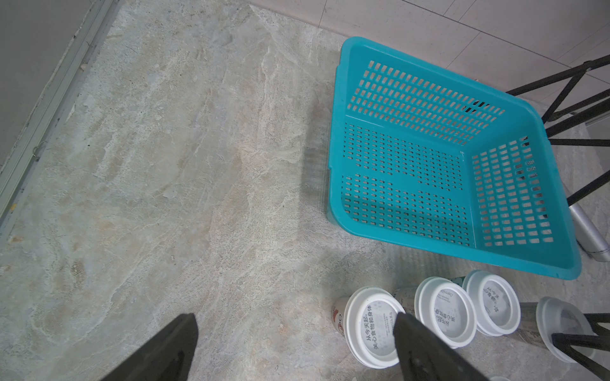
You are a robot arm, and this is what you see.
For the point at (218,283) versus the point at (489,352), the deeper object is the point at (489,352).
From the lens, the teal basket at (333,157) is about 229 millimetres away.
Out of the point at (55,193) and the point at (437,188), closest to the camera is the point at (55,193).
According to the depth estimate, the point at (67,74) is 295 millimetres from the camera.
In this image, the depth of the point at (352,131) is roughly 372 millimetres.
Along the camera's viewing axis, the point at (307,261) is 292 millimetres out.
